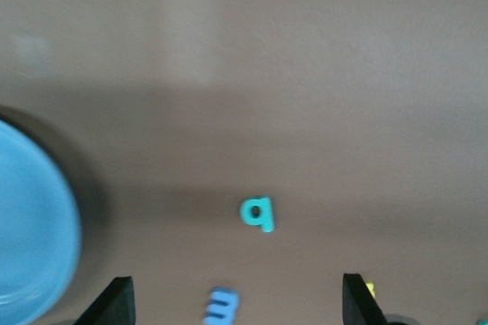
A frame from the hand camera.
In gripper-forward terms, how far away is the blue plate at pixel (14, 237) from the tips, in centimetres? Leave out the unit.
13.1

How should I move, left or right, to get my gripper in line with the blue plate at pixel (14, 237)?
left

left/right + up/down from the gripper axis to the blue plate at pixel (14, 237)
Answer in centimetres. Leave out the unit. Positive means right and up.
-20.1, -2.5

